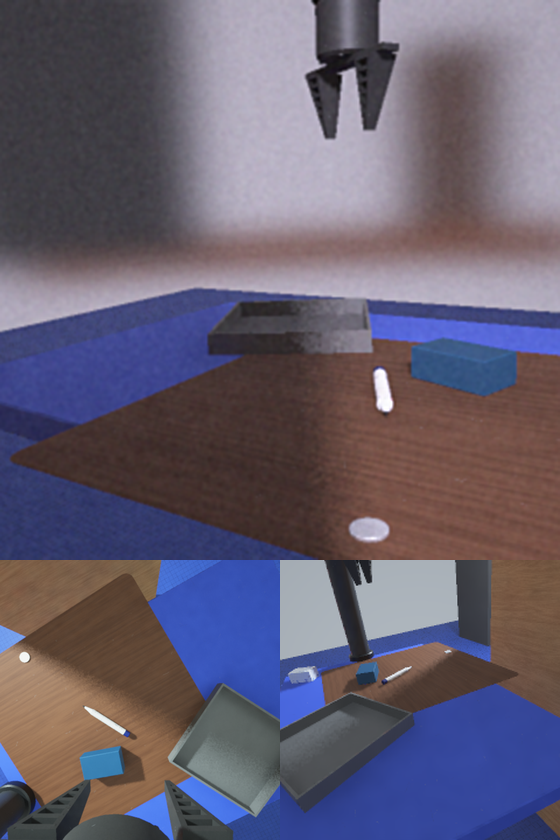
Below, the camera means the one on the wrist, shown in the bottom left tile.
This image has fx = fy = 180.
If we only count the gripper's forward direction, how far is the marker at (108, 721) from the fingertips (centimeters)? About 22.5 cm.
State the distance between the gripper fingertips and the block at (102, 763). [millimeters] About 225 mm.
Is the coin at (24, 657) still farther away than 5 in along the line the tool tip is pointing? Yes.
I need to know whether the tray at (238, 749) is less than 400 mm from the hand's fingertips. Yes.
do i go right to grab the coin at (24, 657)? No.
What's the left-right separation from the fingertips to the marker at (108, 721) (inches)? Left 2.2 in.
